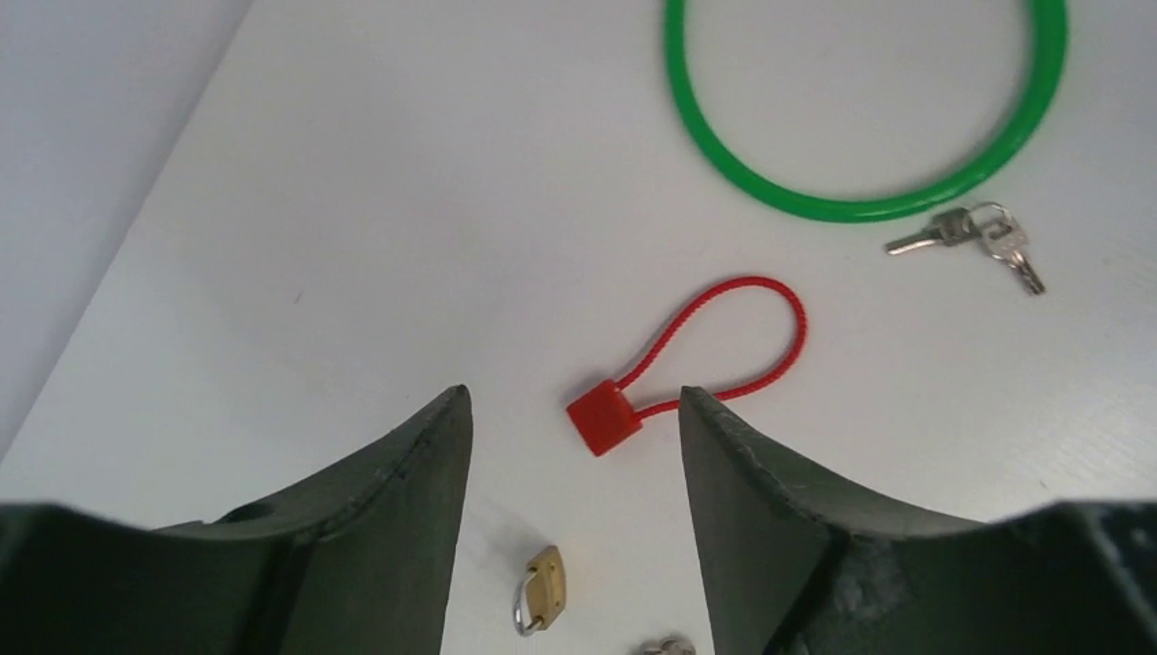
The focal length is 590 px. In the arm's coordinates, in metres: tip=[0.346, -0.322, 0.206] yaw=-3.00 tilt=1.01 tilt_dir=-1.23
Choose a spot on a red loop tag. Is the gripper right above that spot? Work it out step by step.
Red loop tag: pixel (605, 416)
Where the gripper would land: (680, 391)
Gap right in the picture ≈ -0.040 m
Gap up in the picture ≈ -0.013 m
Picture right, in the arm's axes = (cos(yaw), sin(yaw)) = (cos(-3.00), sin(-3.00)) = (-0.990, -0.141)
Picture up, in the arm's axes = (-sin(yaw), cos(yaw)) = (0.141, -0.990)
Move = gap right × picture right + gap up × picture up = -0.040 × (-0.990, -0.141) + (-0.013) × (0.141, -0.990) = (0.038, 0.019) m
New position = tip + move = (0.346, -0.322) + (0.038, 0.019) = (0.384, -0.303) m
Distance to move = √(0.038² + 0.019²) = 0.042 m
Lined up (within 0.02 m)? 0.042 ≥ 0.02, so no
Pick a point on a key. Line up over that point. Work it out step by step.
Key: pixel (950, 231)
Where the gripper would land: (680, 391)
Gap right in the picture ≈ 0.139 m
Gap up in the picture ≈ 0.081 m
Picture right, in the arm's axes = (cos(yaw), sin(yaw)) = (cos(-3.00), sin(-3.00)) = (-0.990, -0.141)
Picture up, in the arm's axes = (-sin(yaw), cos(yaw)) = (0.141, -0.990)
Move = gap right × picture right + gap up × picture up = 0.139 × (-0.990, -0.141) + 0.081 × (0.141, -0.990) = (-0.126, -0.100) m
New position = tip + move = (0.346, -0.322) + (-0.126, -0.100) = (0.220, -0.422) m
Distance to move = √((-0.126)² + (-0.100)²) = 0.161 m
Lined up before moving (within 0.02 m)? 0.161 ≥ 0.02, so no
